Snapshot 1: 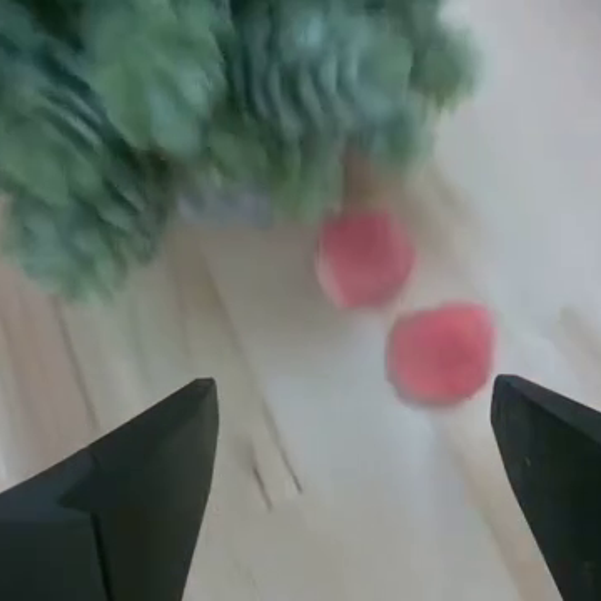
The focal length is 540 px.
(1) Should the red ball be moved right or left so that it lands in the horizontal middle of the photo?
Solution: left
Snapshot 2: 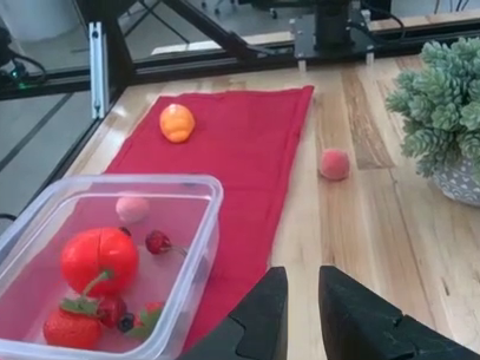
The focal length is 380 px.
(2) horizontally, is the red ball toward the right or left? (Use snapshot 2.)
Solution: right
